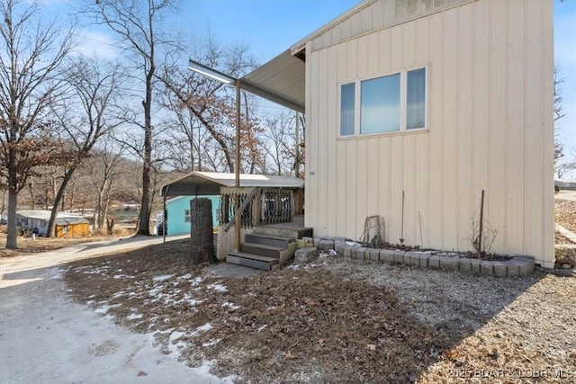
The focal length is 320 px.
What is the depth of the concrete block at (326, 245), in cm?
555.7
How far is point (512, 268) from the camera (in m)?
3.910
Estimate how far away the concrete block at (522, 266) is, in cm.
398.5
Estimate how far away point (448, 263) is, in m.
4.262
